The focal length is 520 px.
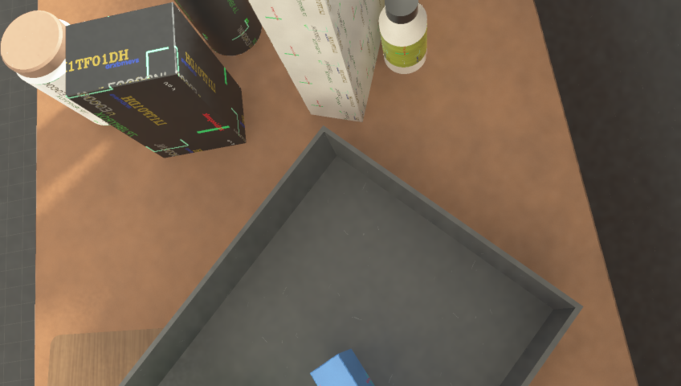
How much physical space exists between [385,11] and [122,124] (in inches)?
10.27

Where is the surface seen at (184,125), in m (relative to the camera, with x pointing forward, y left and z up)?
(0.496, 0.148, 0.064)

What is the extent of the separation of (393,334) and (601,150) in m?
0.48

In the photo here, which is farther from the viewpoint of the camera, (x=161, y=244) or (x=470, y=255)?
(x=161, y=244)

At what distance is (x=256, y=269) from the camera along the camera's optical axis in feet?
1.71

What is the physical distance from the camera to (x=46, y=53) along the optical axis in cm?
46.5

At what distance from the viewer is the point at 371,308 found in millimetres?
496

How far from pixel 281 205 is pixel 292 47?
151 mm

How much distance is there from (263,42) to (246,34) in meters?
0.03

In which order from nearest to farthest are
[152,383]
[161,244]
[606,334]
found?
[606,334] < [152,383] < [161,244]

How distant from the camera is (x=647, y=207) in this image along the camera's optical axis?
654mm

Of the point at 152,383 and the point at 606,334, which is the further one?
the point at 152,383

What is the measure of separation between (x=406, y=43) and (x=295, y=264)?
238 millimetres

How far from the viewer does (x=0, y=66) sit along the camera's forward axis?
144.3 cm

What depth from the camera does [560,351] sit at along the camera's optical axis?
46.5cm

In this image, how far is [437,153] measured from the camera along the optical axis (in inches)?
20.67

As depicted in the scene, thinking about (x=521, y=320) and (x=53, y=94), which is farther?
(x=53, y=94)

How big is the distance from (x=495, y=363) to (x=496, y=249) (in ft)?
0.39

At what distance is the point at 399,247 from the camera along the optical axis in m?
0.51

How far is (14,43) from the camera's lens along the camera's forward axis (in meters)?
0.47

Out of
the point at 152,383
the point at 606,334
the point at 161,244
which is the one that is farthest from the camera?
the point at 161,244

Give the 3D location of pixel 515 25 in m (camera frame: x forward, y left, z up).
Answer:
(0.544, -0.183, 0.174)

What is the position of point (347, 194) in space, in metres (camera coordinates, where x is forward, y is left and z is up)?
(0.526, -0.007, -0.001)
